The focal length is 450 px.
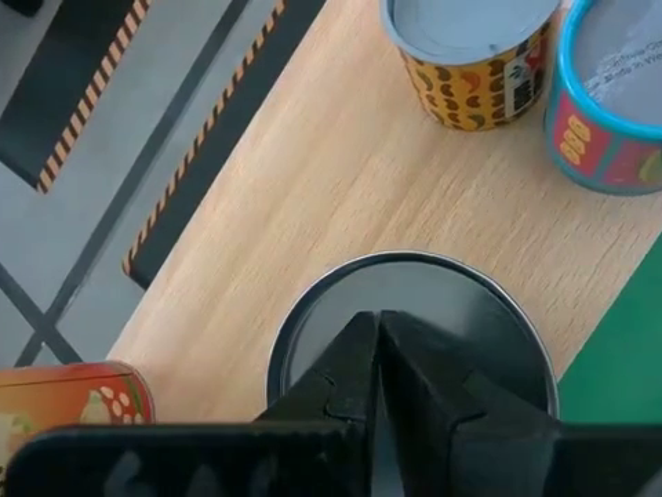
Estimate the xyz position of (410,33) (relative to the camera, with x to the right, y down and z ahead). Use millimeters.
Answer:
(29, -78, 163)

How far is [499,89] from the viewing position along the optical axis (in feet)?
0.550

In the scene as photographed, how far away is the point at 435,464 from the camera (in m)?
0.064

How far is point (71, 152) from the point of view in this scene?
5.766 ft

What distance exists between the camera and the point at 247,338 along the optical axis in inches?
8.94

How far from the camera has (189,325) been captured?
24.1 centimetres

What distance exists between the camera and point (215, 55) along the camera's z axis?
1565mm

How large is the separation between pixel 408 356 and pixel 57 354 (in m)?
1.881

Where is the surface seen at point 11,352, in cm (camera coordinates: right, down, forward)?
(-122.6, 40.0, 171.5)

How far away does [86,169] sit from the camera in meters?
1.713

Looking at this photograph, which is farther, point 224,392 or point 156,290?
point 156,290

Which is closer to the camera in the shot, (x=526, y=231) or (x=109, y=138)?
(x=526, y=231)

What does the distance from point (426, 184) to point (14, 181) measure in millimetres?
2156

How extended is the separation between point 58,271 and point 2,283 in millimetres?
320

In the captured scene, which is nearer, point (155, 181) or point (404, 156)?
point (404, 156)

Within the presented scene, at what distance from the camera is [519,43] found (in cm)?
14.4

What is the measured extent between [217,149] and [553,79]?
1.447 metres
